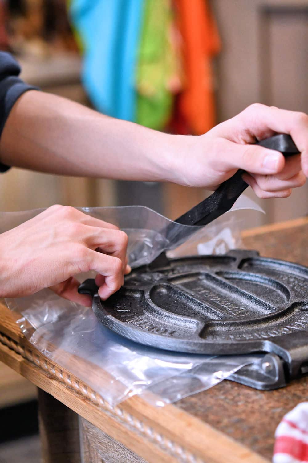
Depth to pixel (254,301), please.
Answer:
About 76.8 centimeters
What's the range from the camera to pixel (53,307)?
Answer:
About 82.9 centimeters
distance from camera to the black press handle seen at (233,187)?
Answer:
About 81.1 centimeters
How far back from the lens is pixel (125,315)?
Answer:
About 75.6 centimeters
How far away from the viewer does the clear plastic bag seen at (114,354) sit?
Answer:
About 72.2 centimeters
